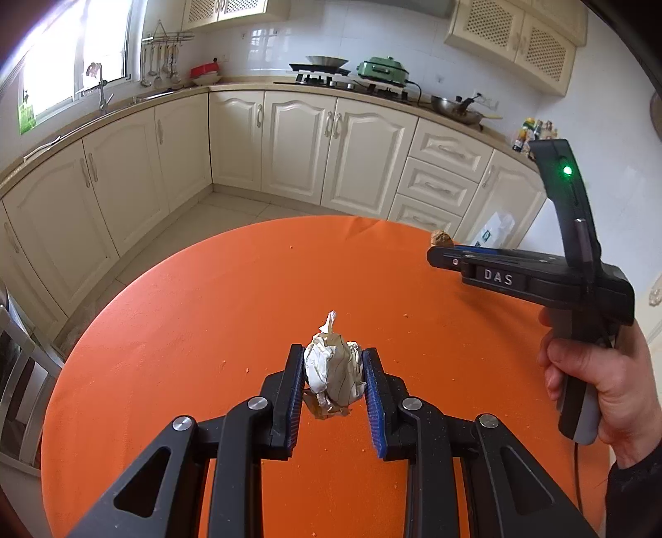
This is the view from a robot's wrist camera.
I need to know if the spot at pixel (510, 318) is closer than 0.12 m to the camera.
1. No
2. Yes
1.
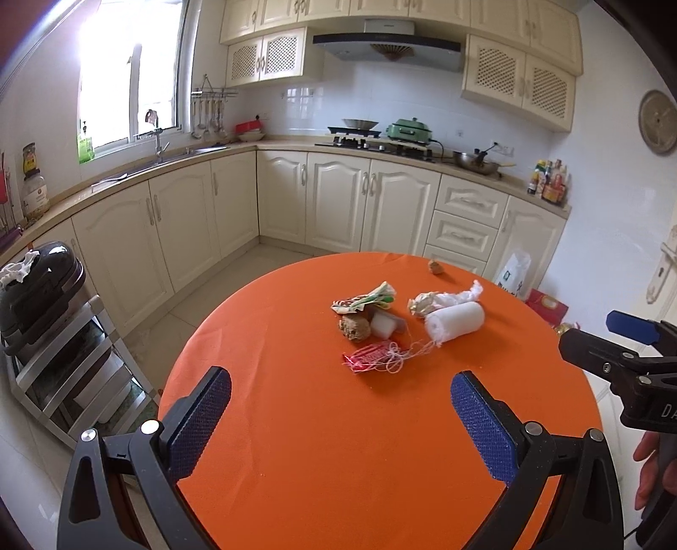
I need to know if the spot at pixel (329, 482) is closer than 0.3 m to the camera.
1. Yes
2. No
1.
